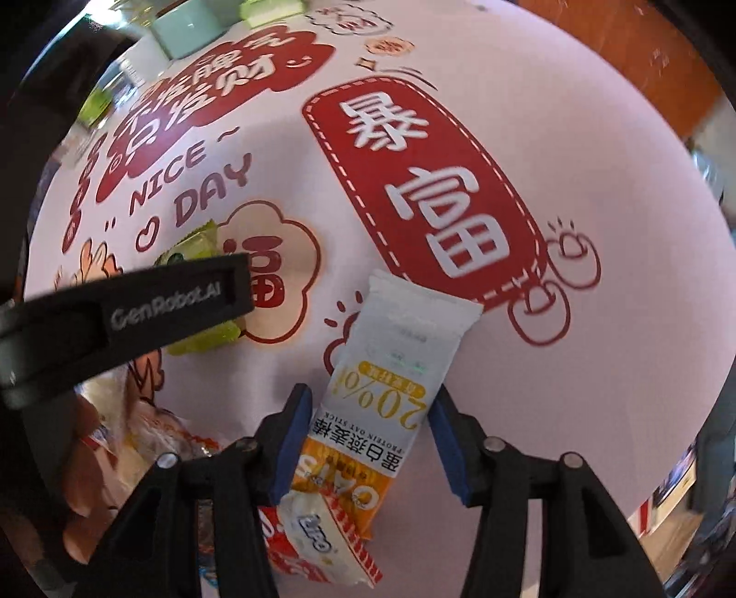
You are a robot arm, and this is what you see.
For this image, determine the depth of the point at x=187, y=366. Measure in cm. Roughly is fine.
14 cm
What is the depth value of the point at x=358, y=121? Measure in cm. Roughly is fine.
16 cm
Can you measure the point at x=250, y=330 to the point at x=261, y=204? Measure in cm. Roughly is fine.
8 cm
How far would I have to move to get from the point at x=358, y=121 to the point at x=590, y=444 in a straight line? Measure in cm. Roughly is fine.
25 cm
